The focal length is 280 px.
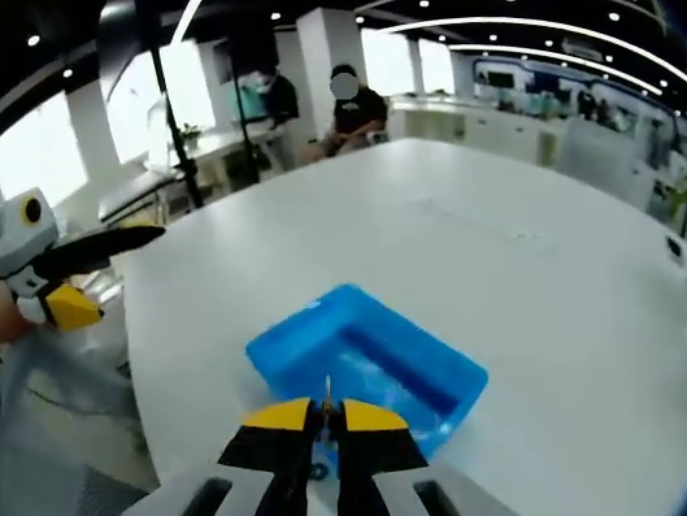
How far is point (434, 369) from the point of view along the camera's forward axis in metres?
0.214

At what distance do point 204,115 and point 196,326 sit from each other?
4.203 m

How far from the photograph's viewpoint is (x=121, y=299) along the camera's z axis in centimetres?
70.0

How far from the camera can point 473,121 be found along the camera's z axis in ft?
7.275

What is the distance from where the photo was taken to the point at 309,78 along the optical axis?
11.339 ft

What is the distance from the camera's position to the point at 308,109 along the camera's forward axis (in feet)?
12.917

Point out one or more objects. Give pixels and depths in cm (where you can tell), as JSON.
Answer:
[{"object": "tweezers", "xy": [327, 389]}, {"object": "container", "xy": [291, 325], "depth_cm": 24.4}]

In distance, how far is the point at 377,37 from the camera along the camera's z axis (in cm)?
386.9

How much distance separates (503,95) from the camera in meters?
3.918

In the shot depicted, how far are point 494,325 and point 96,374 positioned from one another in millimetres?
461

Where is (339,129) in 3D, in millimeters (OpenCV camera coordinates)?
(-18, -1079, 2133)

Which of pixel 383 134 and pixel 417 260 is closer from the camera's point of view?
pixel 417 260

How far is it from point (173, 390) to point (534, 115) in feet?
18.980

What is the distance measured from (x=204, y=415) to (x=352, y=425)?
214 millimetres

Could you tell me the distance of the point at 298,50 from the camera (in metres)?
3.462

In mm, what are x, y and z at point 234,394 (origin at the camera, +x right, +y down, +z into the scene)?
(-106, 136, 233)

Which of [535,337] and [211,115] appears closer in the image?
[535,337]

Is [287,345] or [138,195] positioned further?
[138,195]
